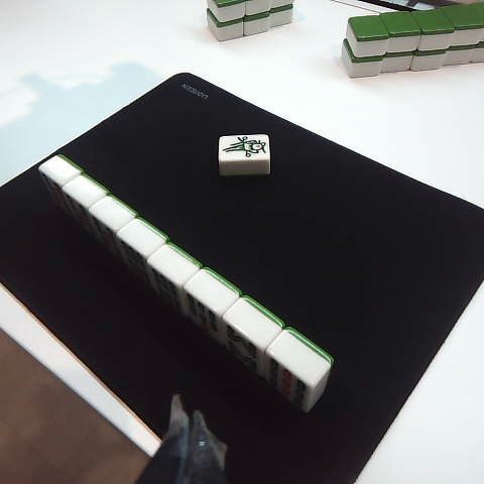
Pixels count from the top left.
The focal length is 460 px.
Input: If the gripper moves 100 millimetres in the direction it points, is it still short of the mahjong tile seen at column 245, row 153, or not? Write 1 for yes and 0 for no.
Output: 1
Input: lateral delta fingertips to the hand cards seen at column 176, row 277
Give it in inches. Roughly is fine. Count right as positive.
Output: -1
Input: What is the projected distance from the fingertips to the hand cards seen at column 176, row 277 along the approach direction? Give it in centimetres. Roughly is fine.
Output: 17
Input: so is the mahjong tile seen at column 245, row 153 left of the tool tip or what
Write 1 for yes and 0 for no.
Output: 0
